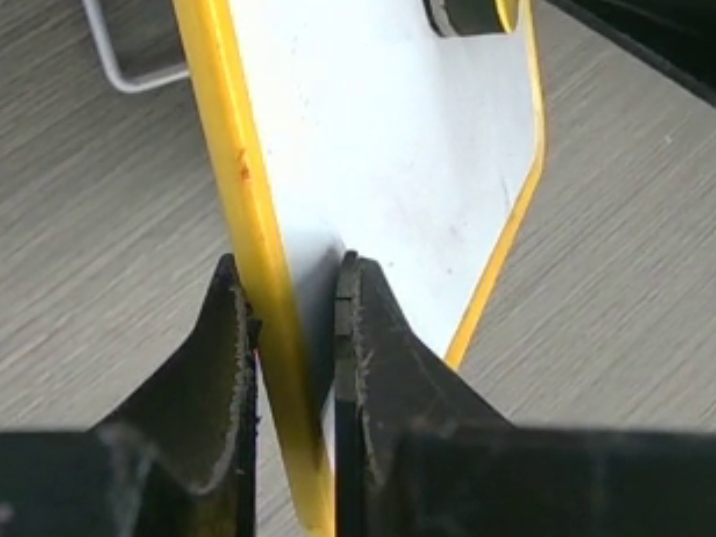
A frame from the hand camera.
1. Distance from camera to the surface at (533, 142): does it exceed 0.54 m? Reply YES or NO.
NO
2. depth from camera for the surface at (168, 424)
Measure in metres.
It's roughly 0.083 m from the lens.
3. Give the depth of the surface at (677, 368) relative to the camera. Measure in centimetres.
Somewhere near 42.5 cm.
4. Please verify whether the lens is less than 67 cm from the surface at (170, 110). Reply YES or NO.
YES
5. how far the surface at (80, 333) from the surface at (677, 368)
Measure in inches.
I'd say 10.7 in.
